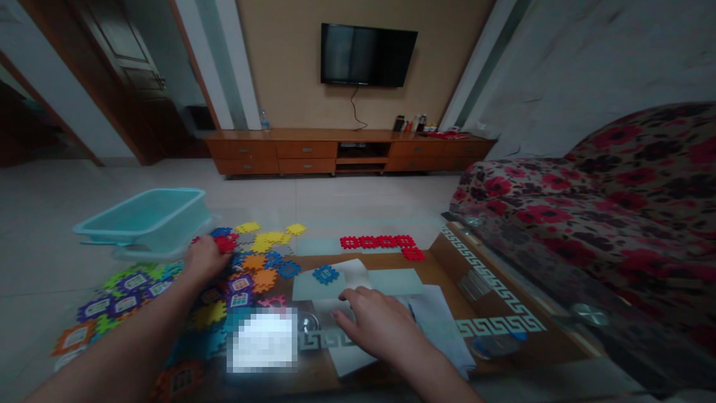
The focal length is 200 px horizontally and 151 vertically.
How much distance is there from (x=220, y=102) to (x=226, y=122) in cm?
19.1

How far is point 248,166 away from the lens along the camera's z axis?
5.426 feet

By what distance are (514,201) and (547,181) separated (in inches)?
10.80

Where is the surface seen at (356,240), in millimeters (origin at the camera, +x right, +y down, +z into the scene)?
(-5, 154, 577)

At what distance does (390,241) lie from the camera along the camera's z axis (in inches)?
23.27

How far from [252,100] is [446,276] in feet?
6.90

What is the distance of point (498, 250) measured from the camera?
1125 millimetres

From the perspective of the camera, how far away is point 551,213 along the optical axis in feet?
3.00

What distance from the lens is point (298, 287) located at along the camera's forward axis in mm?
423

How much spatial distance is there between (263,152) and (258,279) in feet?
5.08

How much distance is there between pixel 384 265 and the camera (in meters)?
0.86

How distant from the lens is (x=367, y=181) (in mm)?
1971

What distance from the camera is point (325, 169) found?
70.30 inches

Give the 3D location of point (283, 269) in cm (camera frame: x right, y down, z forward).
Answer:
(-18.4, 22.3, 45.7)

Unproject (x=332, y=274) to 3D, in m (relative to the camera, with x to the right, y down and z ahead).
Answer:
(-0.062, 0.234, 0.461)

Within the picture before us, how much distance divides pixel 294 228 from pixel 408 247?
1.145ft

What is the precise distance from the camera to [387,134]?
2186 millimetres

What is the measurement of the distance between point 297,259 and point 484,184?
1.07 m
